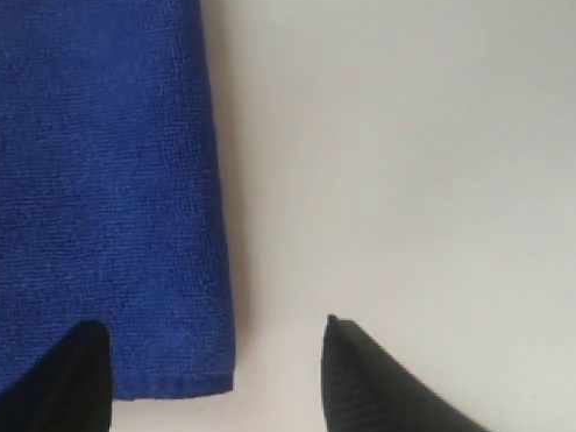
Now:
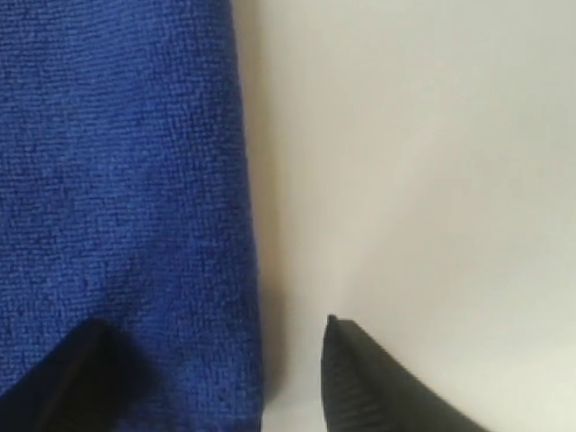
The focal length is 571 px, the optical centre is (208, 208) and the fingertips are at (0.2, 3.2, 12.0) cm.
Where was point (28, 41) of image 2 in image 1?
[55, 94]
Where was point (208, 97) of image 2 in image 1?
[192, 136]
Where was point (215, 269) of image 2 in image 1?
[199, 262]
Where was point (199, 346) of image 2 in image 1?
[189, 320]
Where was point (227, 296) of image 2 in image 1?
[209, 281]
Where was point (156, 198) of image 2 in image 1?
[151, 211]
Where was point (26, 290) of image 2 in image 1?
[52, 281]
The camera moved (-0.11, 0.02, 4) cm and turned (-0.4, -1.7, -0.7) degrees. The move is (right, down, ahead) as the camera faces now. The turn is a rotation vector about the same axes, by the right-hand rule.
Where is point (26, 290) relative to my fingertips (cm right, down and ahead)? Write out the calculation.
In image 1: (52, 281)
Lens distortion: small
With the camera's turn undone = (52, 281) rotated by (0.4, 1.7, 0.7) degrees = (69, 275)
Shift in x = 69 - 26 = 43 px
Pixels from centre = 69 - 208 = -139 px
Depth = (focal length * move right - pixels from centre * move ahead) / shift = (571 * (-0.11) - (-139) * 4) / 43 = (-62.81 - (-556)) / 43 = 493.19 / 43 = 11.5 cm
Right of the camera = (x - centre x) * depth / focal length = (26 - 208) * 11.5 / 571 = -3.7 cm
Down from the camera = (y - centre y) * depth / focal length = (290 - 208) * 11.5 / 571 = 1.7 cm
Offset = (right, down, depth) - fingertips = (-3.7, 1.7, 11.5) - (0.2, 3.2, 12.0) = (-3.9, -1.5, -0.5) cm
Between the fingers? maybe
